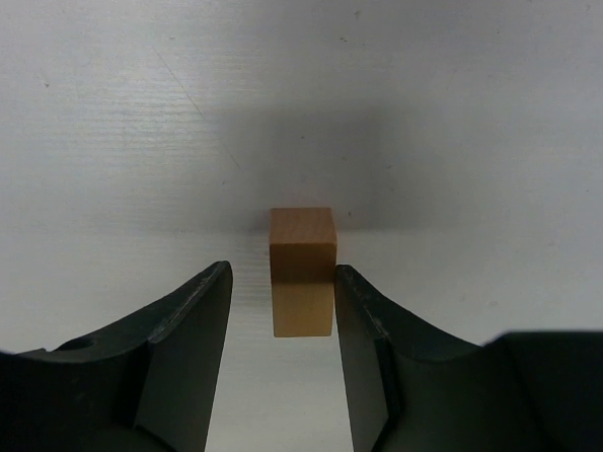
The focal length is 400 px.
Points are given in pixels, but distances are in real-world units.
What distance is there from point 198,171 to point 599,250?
0.593 feet

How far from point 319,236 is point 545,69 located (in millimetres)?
96

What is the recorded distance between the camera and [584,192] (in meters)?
0.16

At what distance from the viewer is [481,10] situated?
0.407 ft

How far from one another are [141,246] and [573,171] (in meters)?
0.18

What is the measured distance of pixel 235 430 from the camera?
250 millimetres

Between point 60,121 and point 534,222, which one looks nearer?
point 60,121

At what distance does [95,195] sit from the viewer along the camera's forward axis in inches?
6.07

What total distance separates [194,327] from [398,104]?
0.329 feet

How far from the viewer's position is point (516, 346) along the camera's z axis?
34mm

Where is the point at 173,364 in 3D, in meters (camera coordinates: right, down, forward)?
(-0.028, 0.030, 0.085)

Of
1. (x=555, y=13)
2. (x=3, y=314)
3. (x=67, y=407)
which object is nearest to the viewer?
(x=67, y=407)

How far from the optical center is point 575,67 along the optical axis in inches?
5.32

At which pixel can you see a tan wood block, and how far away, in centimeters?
(302,271), 14.5 centimeters

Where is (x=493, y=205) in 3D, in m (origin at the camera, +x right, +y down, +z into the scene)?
(0.079, -0.009, 0.164)

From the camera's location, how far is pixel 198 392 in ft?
0.34

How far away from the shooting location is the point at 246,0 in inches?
4.72

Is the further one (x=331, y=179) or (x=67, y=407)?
(x=331, y=179)
